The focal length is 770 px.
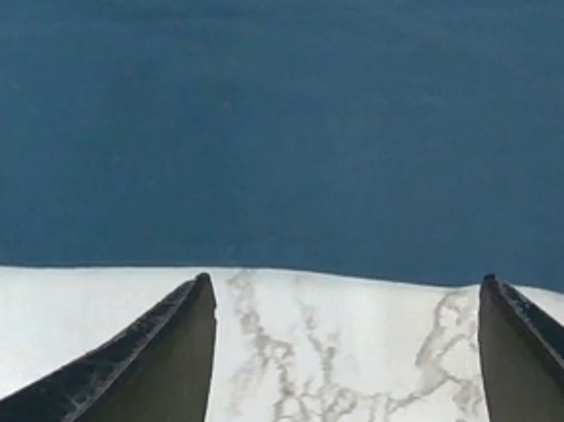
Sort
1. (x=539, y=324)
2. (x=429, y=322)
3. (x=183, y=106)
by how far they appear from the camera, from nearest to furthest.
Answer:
1. (x=539, y=324)
2. (x=429, y=322)
3. (x=183, y=106)

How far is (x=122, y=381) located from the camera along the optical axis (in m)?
0.098

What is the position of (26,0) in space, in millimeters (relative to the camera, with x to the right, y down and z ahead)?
(-106, -88, 330)

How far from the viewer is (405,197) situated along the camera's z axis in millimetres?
302

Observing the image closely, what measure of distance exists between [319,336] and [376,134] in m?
0.084

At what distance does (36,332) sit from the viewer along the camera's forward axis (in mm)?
297

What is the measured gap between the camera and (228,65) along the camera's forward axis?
320 millimetres

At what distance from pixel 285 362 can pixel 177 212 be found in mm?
71

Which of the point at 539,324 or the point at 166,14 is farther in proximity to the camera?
the point at 166,14

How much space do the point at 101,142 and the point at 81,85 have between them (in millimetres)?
26

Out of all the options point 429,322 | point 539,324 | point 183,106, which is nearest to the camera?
point 539,324

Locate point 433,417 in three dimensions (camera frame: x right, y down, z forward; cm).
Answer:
(5.6, 7.7, 28.3)

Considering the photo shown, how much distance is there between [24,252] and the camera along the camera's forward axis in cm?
30.2

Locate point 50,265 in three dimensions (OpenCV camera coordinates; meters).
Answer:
(-0.087, 0.021, 0.301)

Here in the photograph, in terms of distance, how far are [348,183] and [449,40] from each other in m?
0.077

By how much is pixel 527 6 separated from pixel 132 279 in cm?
20.0

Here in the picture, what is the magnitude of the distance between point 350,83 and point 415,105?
0.028m

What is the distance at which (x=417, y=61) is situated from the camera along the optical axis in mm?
317

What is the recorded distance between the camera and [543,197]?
11.80 inches

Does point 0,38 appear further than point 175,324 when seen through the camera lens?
Yes

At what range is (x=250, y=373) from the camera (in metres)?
0.290

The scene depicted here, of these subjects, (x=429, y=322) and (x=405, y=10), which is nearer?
(x=429, y=322)

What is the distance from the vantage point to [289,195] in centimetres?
30.4
